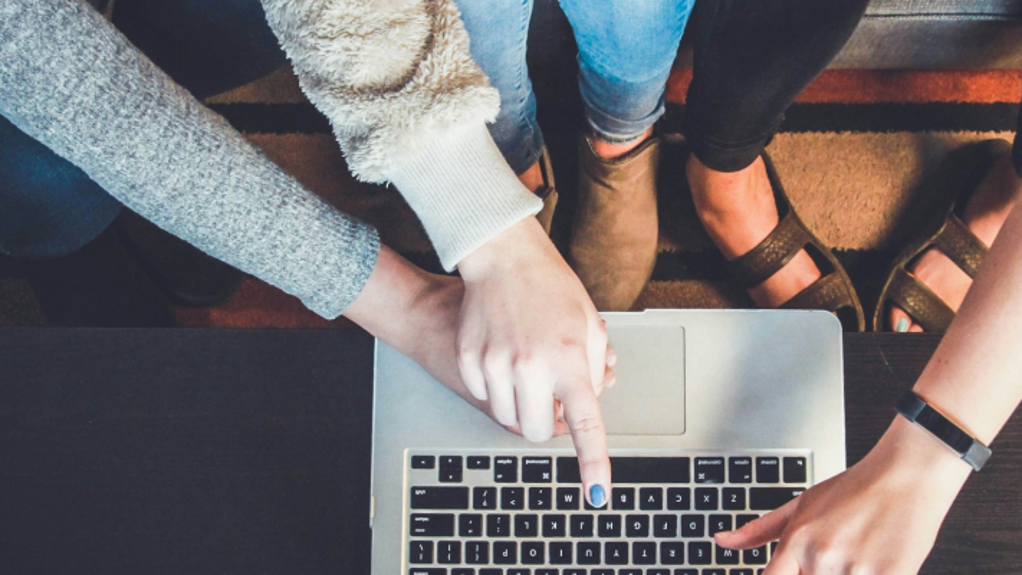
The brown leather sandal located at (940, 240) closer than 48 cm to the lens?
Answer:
no
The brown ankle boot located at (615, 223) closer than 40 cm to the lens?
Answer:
no
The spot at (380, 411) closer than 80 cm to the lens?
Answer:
yes
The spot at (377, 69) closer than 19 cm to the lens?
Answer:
no
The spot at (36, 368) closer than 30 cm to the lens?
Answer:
no
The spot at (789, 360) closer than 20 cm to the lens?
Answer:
no
